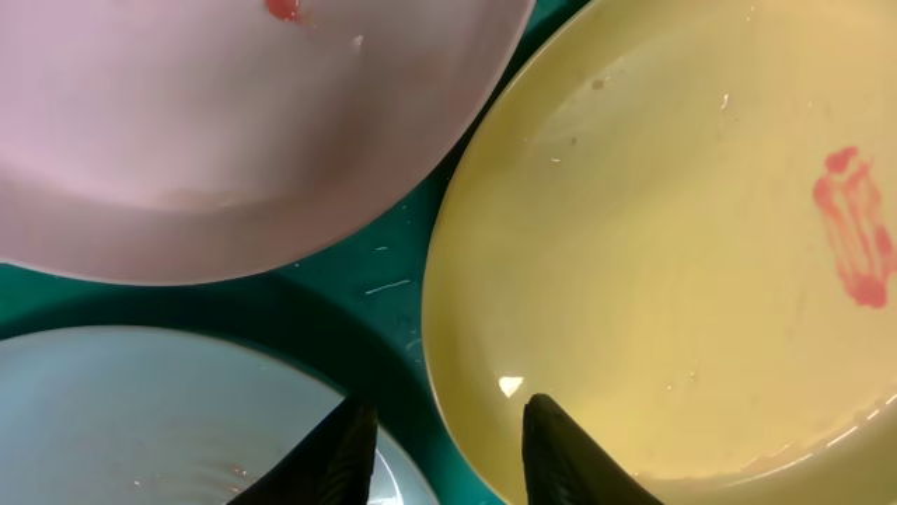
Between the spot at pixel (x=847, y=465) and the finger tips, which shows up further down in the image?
The spot at pixel (x=847, y=465)
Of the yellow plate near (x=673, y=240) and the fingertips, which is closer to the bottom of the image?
The fingertips
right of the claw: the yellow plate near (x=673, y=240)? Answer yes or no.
Yes
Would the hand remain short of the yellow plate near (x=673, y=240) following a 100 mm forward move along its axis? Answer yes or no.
No
